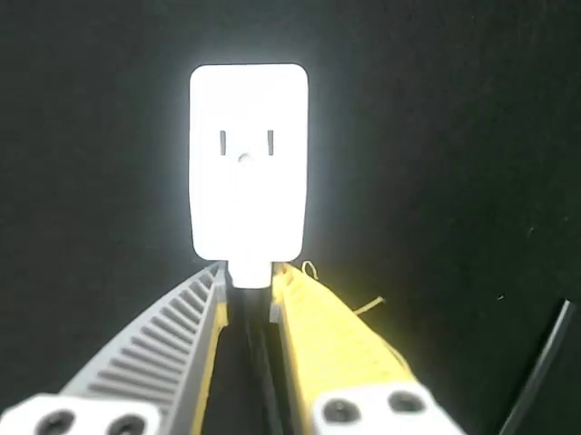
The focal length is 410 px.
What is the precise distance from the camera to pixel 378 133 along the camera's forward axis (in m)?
0.144

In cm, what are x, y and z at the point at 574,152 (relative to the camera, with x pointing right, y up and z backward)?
(10.5, 2.1, -14.7)

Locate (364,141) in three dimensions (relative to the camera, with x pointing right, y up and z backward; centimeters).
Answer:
(3.0, 2.4, -14.4)

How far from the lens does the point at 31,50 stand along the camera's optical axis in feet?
0.454

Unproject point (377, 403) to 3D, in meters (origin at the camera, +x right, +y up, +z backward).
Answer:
(0.018, -0.035, -0.075)

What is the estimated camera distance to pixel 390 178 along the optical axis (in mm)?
145

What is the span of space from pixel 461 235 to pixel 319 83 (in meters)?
0.073

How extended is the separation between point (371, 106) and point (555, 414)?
0.129 m

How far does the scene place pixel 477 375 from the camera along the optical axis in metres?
0.148

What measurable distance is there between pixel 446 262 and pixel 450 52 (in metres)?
0.074

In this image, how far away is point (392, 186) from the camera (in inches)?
5.69

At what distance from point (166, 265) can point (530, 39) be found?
151mm

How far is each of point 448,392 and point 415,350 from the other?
0.064 ft

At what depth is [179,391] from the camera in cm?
8.0

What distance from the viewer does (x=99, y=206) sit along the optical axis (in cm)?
14.2

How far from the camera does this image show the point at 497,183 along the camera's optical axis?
0.146 metres

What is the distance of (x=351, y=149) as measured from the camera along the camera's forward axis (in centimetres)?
14.4

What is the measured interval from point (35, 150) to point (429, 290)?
144 mm
